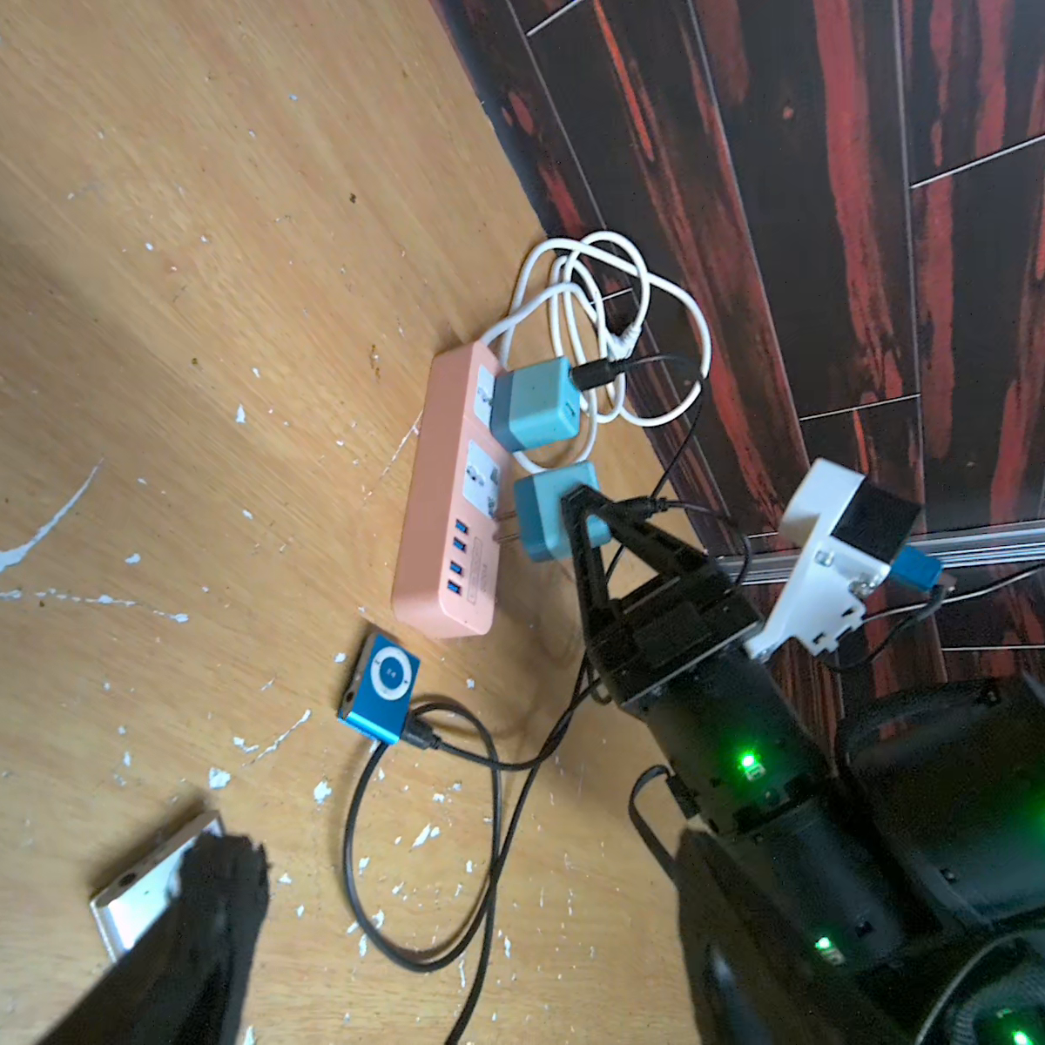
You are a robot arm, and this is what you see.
Prompt: Using depth, how far is the teal charger adapter at (538, 401) from the pink power strip at (451, 549)?
Response: 9.8 cm

Prompt: I'd like to know the width of the teal charger adapter at (538, 401).
Response: 5.2 cm

